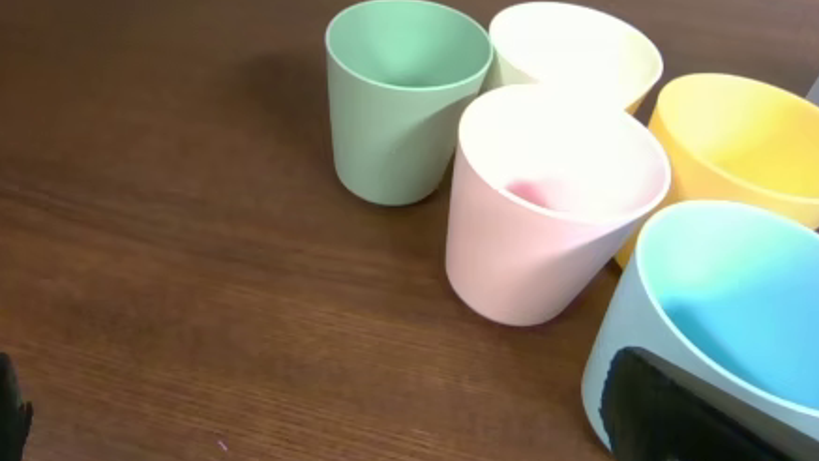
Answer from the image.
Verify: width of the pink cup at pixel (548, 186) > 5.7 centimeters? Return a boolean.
true

